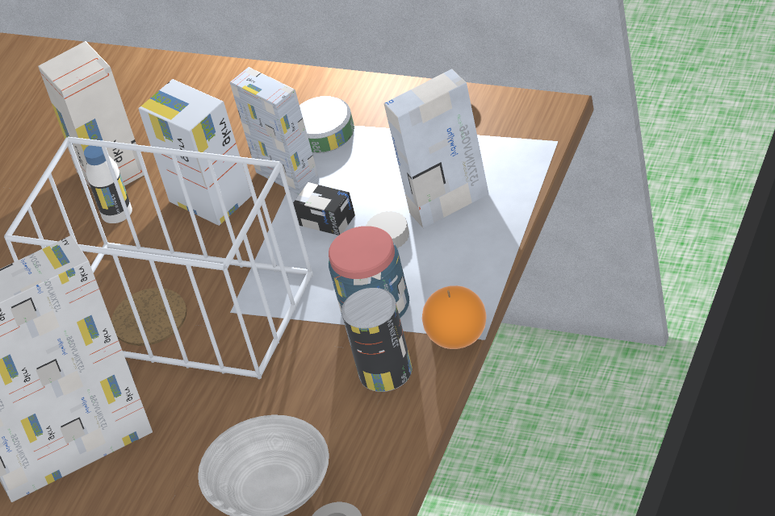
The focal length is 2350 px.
- Depth estimate for the box located at x=437, y=147, please. Measure in feet. Answer in JSON.
- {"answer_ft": 9.8}
- In this photo, does the bottle located at x=106, y=185 lie less than 20 feet from the point the shot was taken from? Answer in JSON.
- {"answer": true}
- How far does the can located at x=377, y=339 lie from the point of view of this shot? Measure in feet. Answer in JSON.
- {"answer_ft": 9.2}
- Distance between the can located at x=377, y=339 and the bottle located at x=106, y=185 please
Measure in feet. Answer in JSON.
- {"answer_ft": 1.7}
- how far away is the box located at x=437, y=147 from the point at x=36, y=514
Measure in feet. Answer in JSON.
- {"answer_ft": 2.2}
- Guess how far the point at x=36, y=514 is from the lens. Measure in feet. Answer in JSON.
- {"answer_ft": 9.2}
